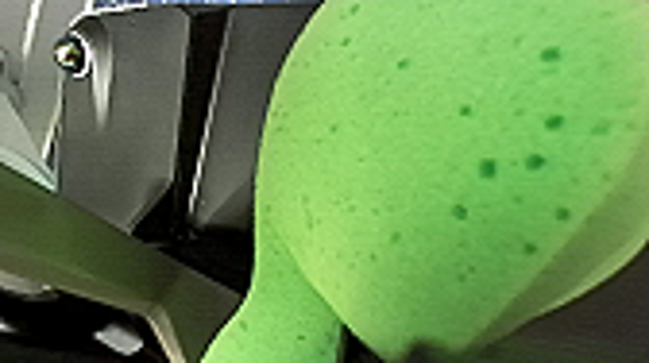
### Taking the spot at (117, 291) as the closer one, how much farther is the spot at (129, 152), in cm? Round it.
23 centimeters

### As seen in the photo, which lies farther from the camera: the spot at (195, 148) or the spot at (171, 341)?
The spot at (195, 148)

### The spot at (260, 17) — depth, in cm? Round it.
36 centimeters

